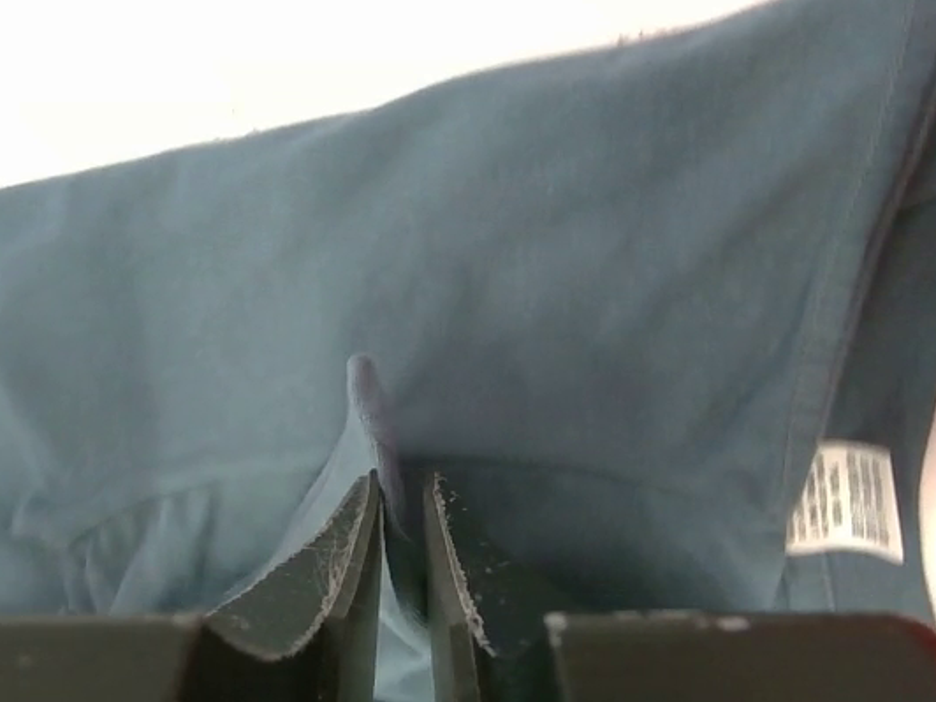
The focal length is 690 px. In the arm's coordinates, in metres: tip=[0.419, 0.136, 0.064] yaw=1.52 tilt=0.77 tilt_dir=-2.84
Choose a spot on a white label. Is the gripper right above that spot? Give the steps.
White label: at (845, 511)
Where the gripper would land: (448, 454)
Gap right in the picture ≈ 0.099 m
Gap up in the picture ≈ -0.011 m
Picture right, in the arm's axes = (cos(yaw), sin(yaw)) = (cos(1.52), sin(1.52)) = (0.051, 0.999)
Picture up, in the arm's axes = (-sin(yaw), cos(yaw)) = (-0.999, 0.051)
Move = gap right × picture right + gap up × picture up = 0.099 × (0.051, 0.999) + (-0.011) × (-0.999, 0.051) = (0.016, 0.098) m
Goal = tip + move = (0.419, 0.136) + (0.016, 0.098) = (0.435, 0.234) m
Length of the move = √(0.016² + 0.098²) = 0.099 m
Lined up (within 0.02 m)? 0.099 ≥ 0.02, so no
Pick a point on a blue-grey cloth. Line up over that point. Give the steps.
Blue-grey cloth: at (599, 261)
Where the gripper would land: (448, 454)
Gap right in the picture ≈ 0.038 m
Gap up in the picture ≈ 0.050 m
Picture right, in the arm's axes = (cos(yaw), sin(yaw)) = (cos(1.52), sin(1.52)) = (0.051, 0.999)
Picture up, in the arm's axes = (-sin(yaw), cos(yaw)) = (-0.999, 0.051)
Move = gap right × picture right + gap up × picture up = 0.038 × (0.051, 0.999) + 0.050 × (-0.999, 0.051) = (-0.048, 0.041) m
Goal = tip + move = (0.419, 0.136) + (-0.048, 0.041) = (0.371, 0.177) m
Length of the move = √((-0.048)² + 0.041²) = 0.063 m
Lined up before moving (within 0.02 m)? 0.063 ≥ 0.02, so no
